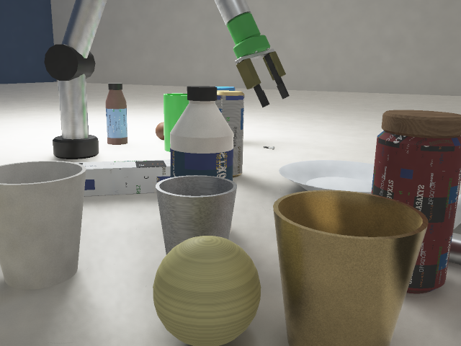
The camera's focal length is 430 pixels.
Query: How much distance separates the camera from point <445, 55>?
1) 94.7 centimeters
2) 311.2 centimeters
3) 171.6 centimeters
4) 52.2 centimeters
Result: 2) 311.2 centimeters
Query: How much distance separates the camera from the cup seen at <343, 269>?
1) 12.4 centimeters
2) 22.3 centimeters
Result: 2) 22.3 centimeters
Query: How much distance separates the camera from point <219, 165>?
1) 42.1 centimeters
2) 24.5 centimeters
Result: 1) 42.1 centimeters
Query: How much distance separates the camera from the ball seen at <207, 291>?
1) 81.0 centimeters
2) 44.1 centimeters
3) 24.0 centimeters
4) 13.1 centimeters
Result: 3) 24.0 centimeters
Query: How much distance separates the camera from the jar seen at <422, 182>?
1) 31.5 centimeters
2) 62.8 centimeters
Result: 1) 31.5 centimeters
